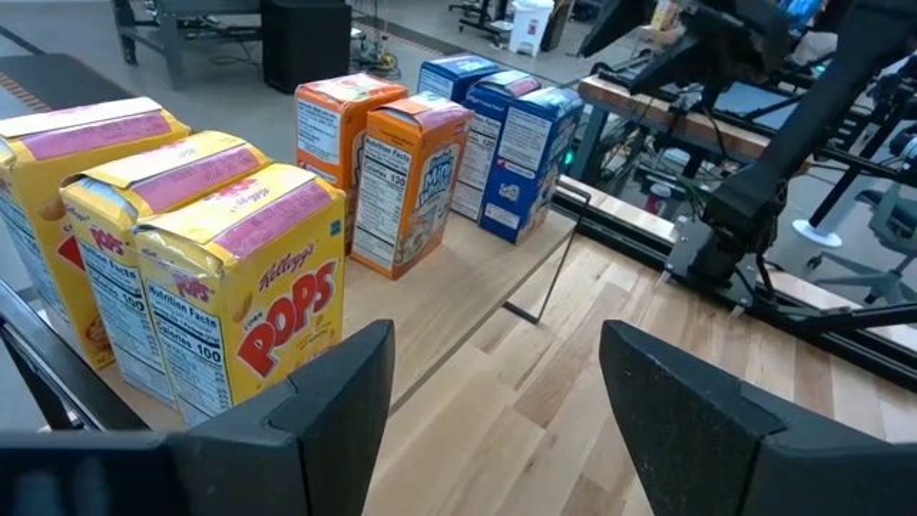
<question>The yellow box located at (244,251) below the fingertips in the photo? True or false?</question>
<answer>False.</answer>
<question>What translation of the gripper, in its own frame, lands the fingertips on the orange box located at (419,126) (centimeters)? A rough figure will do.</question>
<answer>The TCP reaches the orange box located at (419,126) after a tool-frame translation of 4 cm left, 4 cm up and 20 cm forward.</answer>
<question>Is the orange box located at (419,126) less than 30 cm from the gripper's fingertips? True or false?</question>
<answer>True.</answer>
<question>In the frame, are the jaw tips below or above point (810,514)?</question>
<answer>The jaw tips appear above point (810,514) in the frame.</answer>
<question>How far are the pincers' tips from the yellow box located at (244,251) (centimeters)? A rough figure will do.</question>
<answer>The gap from the gripper tips to the yellow box located at (244,251) is around 11 cm.</answer>
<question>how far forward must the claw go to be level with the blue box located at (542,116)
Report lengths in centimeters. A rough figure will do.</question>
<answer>Moving straight along its axis, the tool tip reaches the level of the blue box located at (542,116) after 28 cm.</answer>
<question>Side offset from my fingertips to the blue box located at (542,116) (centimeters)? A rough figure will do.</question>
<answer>The side offset from the fingertips to the blue box located at (542,116) works out to 5 cm right.</answer>
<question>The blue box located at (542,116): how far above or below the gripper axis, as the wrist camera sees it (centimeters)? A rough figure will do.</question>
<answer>Looking through the wrist camera, the vertical separation between the gripper's forward line and the blue box located at (542,116) is 4 cm up.</answer>
